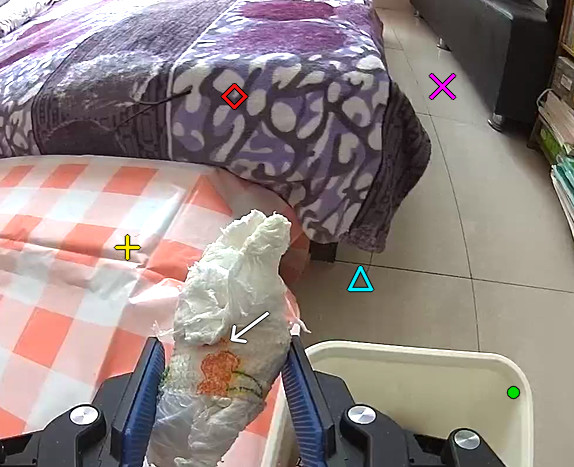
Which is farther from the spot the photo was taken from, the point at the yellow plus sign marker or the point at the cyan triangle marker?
My answer is the point at the cyan triangle marker.
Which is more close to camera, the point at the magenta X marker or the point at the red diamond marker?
The point at the red diamond marker is in front.
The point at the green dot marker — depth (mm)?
The camera is 253 millimetres from the point at the green dot marker.
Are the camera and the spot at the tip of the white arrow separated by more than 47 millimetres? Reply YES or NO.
YES
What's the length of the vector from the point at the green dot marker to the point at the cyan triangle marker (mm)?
Best guess: 398 millimetres.
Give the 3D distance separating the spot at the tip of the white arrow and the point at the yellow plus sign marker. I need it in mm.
Looks like 275 millimetres.
